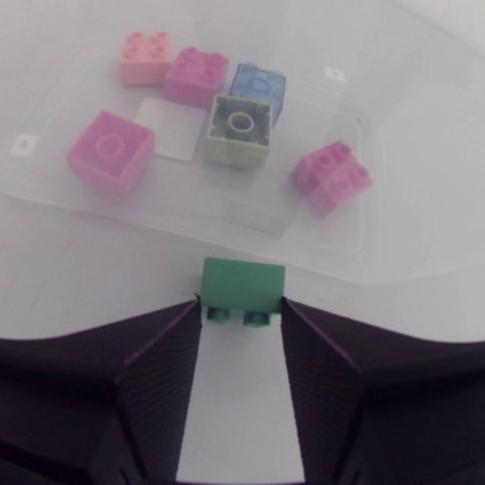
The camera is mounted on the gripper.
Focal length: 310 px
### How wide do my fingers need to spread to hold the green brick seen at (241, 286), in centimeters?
1.9 cm

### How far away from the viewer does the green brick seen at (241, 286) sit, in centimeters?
11.2 cm

